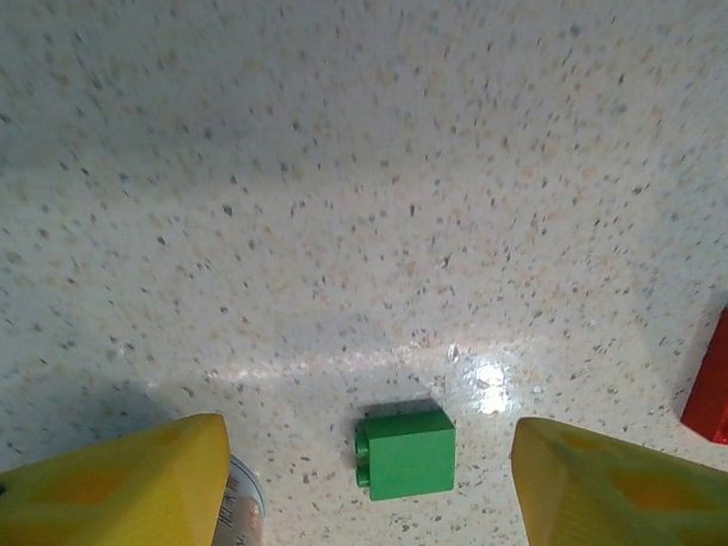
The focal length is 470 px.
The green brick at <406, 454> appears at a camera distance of twenty centimetres.
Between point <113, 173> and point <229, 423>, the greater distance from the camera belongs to point <229, 423>.
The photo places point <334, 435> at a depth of twenty-one centimetres.
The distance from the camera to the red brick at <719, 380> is twenty-three centimetres.
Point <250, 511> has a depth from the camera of nineteen centimetres.
